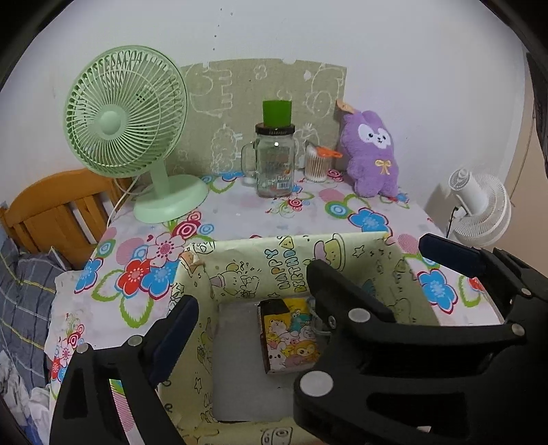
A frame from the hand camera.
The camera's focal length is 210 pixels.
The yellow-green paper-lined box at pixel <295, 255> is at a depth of 18.8 centimeters.
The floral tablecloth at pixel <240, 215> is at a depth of 37.2 centimeters.
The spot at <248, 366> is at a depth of 17.8 centimeters.
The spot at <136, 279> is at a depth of 25.6 centimeters.
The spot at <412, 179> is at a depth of 59.1 centimeters.
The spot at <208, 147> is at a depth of 45.6 centimeters.
